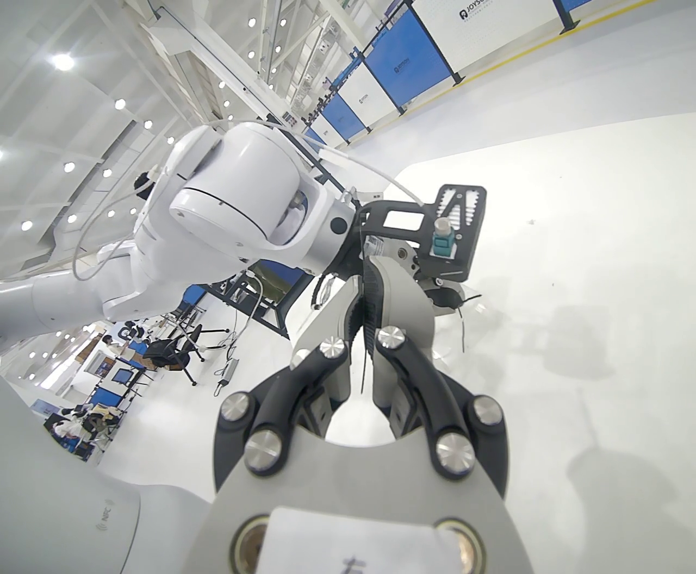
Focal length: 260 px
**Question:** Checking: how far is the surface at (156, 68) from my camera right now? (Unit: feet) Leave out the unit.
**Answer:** 13.3

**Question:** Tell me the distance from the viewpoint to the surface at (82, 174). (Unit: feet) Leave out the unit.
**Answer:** 13.7

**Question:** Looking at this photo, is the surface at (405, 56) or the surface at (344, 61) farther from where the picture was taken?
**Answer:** surface at (344, 61)

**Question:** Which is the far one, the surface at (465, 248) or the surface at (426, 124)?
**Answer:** surface at (426, 124)

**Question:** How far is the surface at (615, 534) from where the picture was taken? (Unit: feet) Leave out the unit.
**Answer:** 0.5

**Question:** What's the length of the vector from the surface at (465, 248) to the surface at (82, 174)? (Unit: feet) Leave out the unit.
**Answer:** 21.8

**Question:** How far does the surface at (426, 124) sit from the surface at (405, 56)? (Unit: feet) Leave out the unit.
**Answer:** 3.8

